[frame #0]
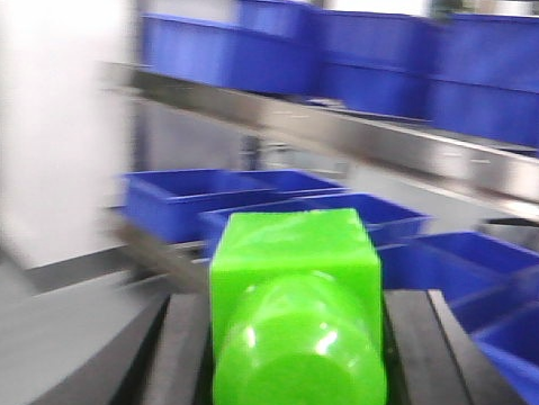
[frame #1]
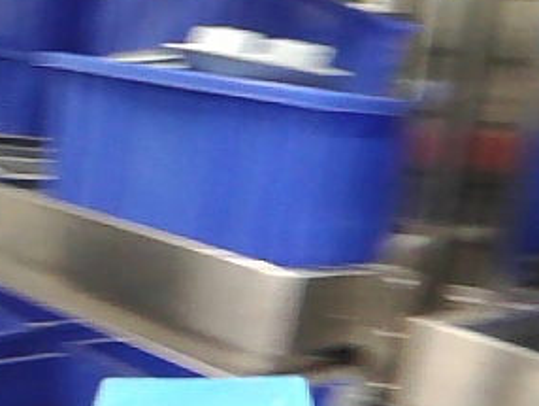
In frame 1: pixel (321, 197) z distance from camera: 77.9 centimetres
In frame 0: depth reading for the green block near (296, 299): 9.3 centimetres
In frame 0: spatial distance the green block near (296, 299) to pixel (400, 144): 111.1 centimetres
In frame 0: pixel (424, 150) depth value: 112.6 centimetres
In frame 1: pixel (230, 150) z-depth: 82.2 centimetres
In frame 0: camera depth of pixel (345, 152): 126.7 centimetres
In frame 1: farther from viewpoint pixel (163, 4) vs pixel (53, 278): pixel (163, 4)
